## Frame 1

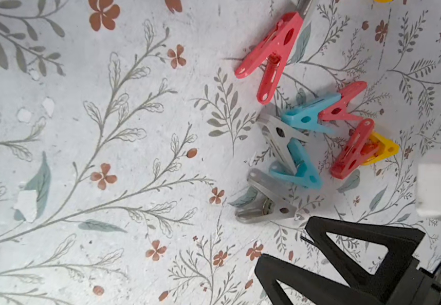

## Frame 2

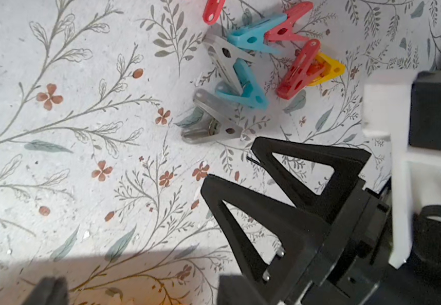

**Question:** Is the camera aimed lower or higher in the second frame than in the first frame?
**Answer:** lower

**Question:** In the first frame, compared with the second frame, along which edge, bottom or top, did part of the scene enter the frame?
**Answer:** top

